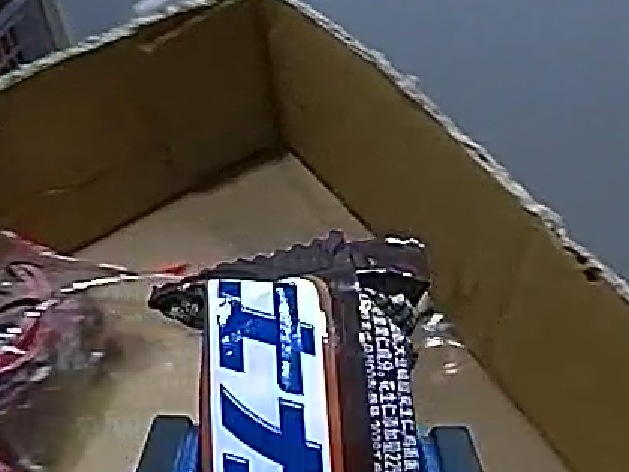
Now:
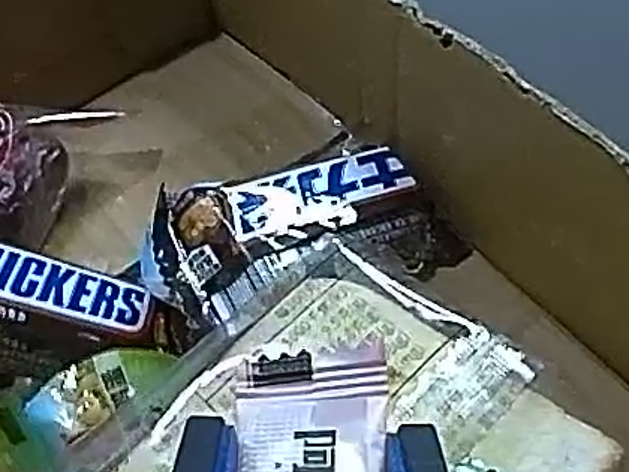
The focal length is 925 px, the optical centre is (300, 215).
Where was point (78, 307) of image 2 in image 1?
out of view
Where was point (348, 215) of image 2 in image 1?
hidden
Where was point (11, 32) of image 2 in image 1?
[47, 144]
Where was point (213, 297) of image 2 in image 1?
out of view
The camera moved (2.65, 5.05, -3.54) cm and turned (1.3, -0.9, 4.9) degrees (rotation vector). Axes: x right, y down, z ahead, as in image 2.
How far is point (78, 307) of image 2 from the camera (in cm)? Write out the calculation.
In image 1: out of view, so can't triangulate
Depth ~ 21.0 cm
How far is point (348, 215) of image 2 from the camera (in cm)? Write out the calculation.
In image 1: hidden, so can't triangulate
Depth ~ 22.4 cm
